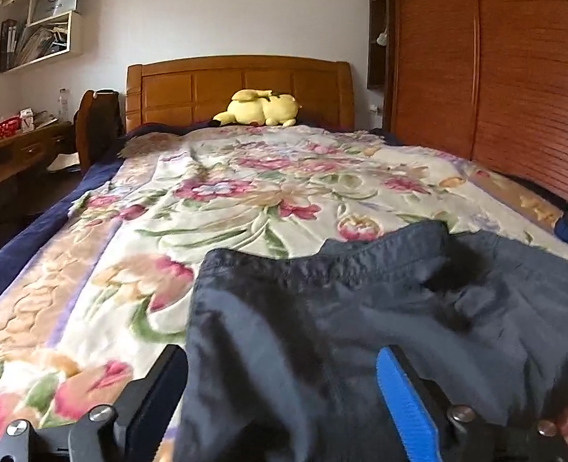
Operator: Distance from camera to pixel <150, 401>: does it exceed 1.5 in? (Y/N)
Robot: Y
Operator: the camera and pixel <463, 47> less than 89 in apart? (Y/N)
Robot: Y
Operator: How much distance separates the camera from pixel <230, 54>? Answer in inches.
Robot: 66.5 in, roughly.
Operator: Next: pixel <73, 99> or pixel <84, 347>, which is closer to the camera?
Robot: It's pixel <84, 347>.
